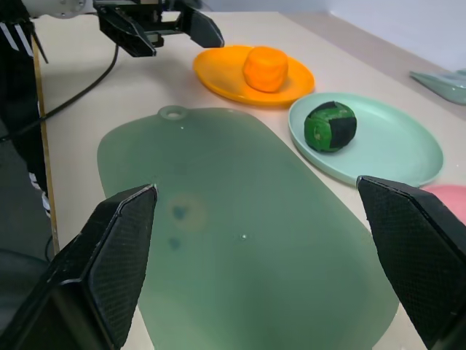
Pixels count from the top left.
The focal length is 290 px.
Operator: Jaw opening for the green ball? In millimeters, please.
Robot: 63 mm.
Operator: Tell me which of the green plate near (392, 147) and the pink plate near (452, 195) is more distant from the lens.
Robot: The green plate.
